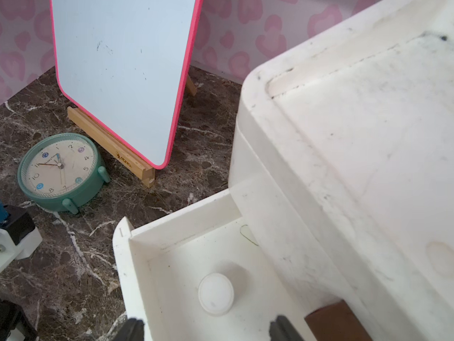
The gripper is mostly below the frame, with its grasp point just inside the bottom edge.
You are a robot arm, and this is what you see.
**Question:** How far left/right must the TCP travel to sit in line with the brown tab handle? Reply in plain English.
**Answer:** From here, 7.0 cm to the right.

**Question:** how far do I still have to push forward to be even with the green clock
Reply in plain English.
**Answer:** 29.7 cm forward.

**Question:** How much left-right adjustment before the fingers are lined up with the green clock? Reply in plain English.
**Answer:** About 23.2 cm to the left, I think.

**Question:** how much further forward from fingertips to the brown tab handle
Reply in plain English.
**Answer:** 2.1 cm or so.

